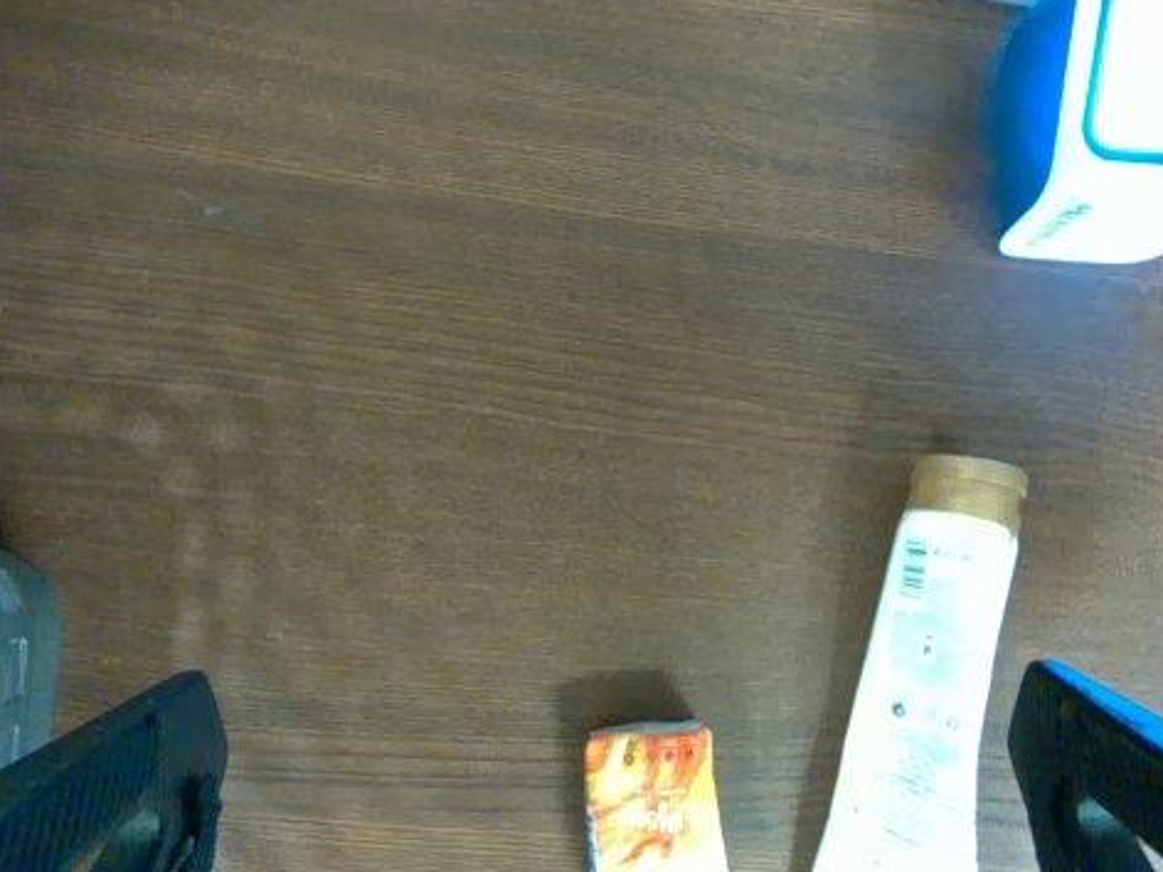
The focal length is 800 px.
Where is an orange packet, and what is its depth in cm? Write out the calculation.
Pixel: (656, 833)
Endpoints: (587, 796), (715, 796)
Span in the image = 715 - 587 = 128 px
Physical span ≈ 5.3 cm
Depth = focal length * physical span / span in the image = 800 * 5.3 / 128 = 33.1 cm
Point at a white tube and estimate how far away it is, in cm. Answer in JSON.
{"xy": [903, 811], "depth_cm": 33.8}
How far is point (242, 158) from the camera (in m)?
0.374
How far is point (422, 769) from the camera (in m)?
0.345
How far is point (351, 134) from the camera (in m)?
0.382
